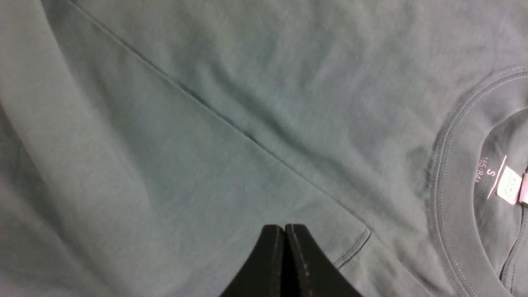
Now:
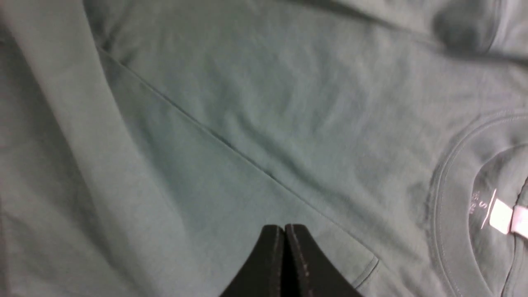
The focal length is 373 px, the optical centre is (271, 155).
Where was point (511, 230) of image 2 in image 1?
[519, 200]
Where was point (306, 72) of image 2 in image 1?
[295, 14]
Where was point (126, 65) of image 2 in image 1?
[75, 2]
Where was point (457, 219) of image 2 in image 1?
[460, 188]
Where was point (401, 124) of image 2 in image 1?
[404, 79]
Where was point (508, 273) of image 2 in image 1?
[512, 246]
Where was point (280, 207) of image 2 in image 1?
[262, 174]
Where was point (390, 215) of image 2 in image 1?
[386, 184]
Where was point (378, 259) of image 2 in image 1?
[370, 231]
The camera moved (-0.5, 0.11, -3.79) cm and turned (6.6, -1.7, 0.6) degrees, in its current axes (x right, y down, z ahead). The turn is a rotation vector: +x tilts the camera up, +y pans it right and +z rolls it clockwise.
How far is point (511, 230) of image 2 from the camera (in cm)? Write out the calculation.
Match in image 1: (519, 200)
Lens distortion: small
With the camera's turn undone = (519, 200) rotated by (-6.6, 1.7, -0.6) degrees = (541, 243)
Parallax in x = 541 − 511 = 30 px
Pixels from centre = 541 − 271 = 270 px
Depth = (focal length × move right − pixels from centre × move ahead) ÷ parallax = (373 × (-0.5) − 270 × (-3.79)) ÷ 30 = (-186.5 − (-1023.3)) ÷ 30 = 836.8 ÷ 30 = 27.9 cm
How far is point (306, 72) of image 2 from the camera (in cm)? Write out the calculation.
Match in image 1: (295, 14)
Lens distortion: small
With the camera's turn undone = (295, 14) rotated by (-6.6, 1.7, -0.6) degrees = (304, 61)
Parallax in y = 61 − 72 = -11 px
Pixels from centre = 61 − 155 = -94 px
Depth = (focal length × move down − pixels from centre × move ahead) ÷ parallax = (373 × 0.11 − (-94) × (-3.79)) ÷ (-11) = (41.03 − 356.26) ÷ (-11) = -315.23 ÷ (-11) = 28.7 cm
